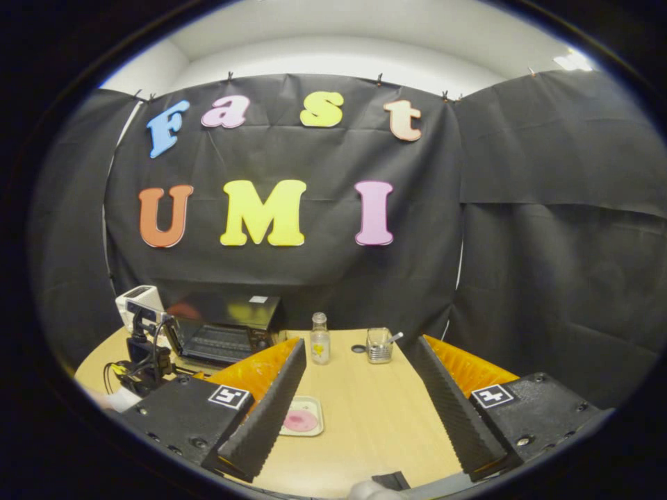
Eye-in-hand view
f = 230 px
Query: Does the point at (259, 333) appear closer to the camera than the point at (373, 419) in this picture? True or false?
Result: False
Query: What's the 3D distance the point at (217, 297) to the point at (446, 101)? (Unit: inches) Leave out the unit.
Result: 64.8
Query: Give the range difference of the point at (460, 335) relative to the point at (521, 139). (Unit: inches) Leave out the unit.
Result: 14.6
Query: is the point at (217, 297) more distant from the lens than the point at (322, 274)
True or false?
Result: False
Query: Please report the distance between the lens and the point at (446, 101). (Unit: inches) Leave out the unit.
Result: 36.3
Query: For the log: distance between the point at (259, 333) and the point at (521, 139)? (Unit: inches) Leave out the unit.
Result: 46.0
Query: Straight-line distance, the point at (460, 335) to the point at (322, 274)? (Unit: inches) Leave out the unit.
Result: 30.2
